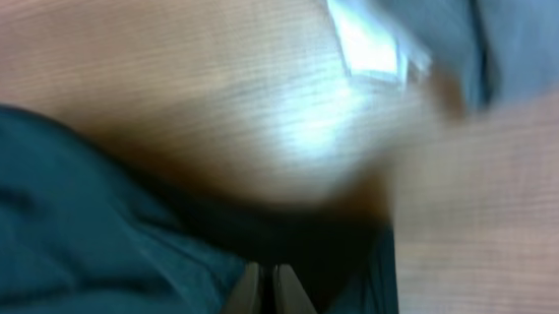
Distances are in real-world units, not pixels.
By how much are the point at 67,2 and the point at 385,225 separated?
303 mm

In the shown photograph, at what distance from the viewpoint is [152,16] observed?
24.7 cm

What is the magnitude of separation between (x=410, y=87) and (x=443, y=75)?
0.020 m

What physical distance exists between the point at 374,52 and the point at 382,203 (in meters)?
0.099

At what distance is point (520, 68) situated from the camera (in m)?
0.146

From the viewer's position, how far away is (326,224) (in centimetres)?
23.6

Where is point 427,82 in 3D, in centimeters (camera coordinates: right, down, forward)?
(9.3, -4.7, 21.1)

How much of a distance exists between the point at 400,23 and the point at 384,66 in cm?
2.7

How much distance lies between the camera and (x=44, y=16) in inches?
10.59

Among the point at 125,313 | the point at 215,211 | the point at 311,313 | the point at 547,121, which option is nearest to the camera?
the point at 311,313

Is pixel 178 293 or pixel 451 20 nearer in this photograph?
pixel 451 20

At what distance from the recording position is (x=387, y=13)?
0.598ft

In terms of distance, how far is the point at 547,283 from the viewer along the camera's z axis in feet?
0.689

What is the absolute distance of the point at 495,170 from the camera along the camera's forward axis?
20.9cm

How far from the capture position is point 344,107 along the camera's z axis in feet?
0.736

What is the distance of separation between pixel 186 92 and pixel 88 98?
0.091m

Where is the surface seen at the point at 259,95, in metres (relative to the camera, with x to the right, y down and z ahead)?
(-0.014, -0.044, 0.236)

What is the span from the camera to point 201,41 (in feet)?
0.789

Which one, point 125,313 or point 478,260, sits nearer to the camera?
point 478,260

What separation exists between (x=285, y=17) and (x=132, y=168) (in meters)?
0.168

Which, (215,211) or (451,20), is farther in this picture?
(215,211)

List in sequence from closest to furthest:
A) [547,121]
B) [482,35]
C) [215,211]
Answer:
[482,35]
[547,121]
[215,211]

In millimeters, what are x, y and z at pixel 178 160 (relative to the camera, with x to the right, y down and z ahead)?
(-80, 2, 257)
